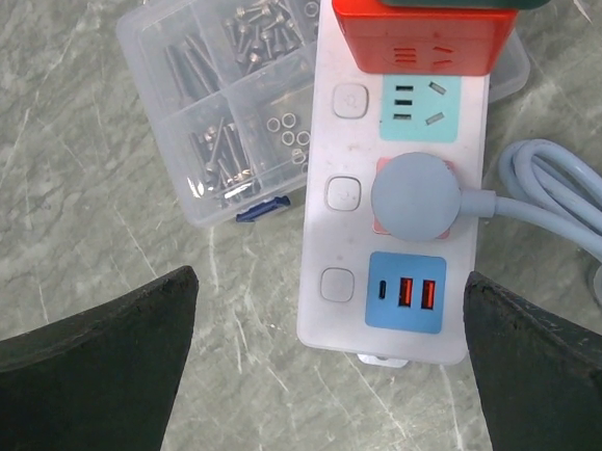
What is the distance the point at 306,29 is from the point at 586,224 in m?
0.201

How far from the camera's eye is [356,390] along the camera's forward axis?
11.04 inches

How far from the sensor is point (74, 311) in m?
0.342

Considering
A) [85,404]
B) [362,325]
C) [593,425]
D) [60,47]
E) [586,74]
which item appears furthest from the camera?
[60,47]

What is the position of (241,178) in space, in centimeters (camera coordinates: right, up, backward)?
(-3.2, 2.7, -25.6)

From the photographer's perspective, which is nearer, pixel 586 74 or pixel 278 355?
pixel 586 74

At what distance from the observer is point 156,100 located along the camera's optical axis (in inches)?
10.64

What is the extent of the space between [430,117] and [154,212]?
0.679ft

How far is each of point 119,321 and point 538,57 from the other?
25.5cm

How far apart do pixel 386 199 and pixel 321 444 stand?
187mm

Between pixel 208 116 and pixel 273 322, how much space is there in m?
0.134

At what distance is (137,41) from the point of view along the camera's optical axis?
271mm

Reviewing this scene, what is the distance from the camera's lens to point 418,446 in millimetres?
269

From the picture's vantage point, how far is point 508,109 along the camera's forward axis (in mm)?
250

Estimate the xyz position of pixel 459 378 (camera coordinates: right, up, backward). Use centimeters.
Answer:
(9.5, -9.2, -26.1)

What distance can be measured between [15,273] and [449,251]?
12.78 inches

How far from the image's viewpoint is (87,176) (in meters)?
0.336

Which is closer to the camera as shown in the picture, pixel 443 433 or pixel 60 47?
pixel 443 433

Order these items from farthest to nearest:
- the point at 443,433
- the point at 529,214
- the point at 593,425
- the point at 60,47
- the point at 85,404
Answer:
the point at 60,47, the point at 443,433, the point at 529,214, the point at 85,404, the point at 593,425

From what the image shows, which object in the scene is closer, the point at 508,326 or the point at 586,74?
the point at 508,326

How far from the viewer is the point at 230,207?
25.5 cm

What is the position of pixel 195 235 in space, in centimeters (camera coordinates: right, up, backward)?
(-7.0, -0.7, -31.2)

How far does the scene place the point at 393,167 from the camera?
7.04 inches
